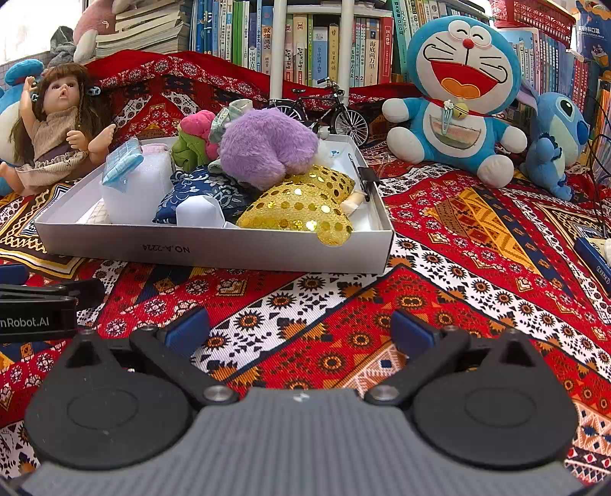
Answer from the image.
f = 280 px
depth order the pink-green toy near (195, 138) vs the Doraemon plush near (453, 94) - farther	The Doraemon plush
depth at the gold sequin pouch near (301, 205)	7.2 in
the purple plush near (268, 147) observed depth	8.0 in
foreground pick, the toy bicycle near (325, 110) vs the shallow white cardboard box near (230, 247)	The shallow white cardboard box
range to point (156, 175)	8.4 in
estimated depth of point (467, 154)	13.5 in
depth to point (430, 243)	8.4 in
